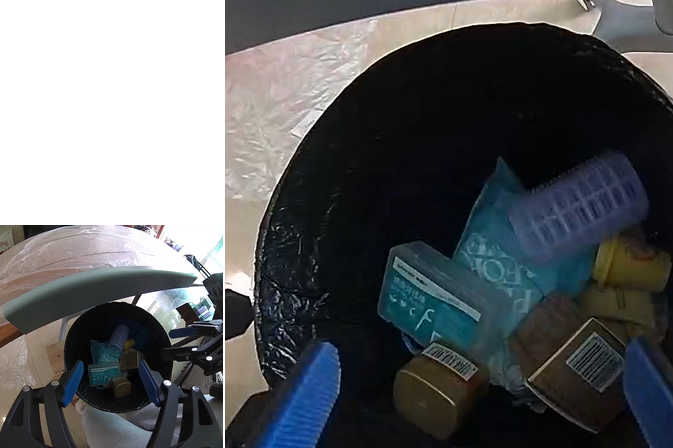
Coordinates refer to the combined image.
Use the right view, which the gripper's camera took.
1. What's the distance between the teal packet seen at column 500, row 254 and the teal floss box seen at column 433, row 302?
1.9 in.
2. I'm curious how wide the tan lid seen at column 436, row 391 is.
1.7 in.
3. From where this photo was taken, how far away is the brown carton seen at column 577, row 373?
8.7 in.
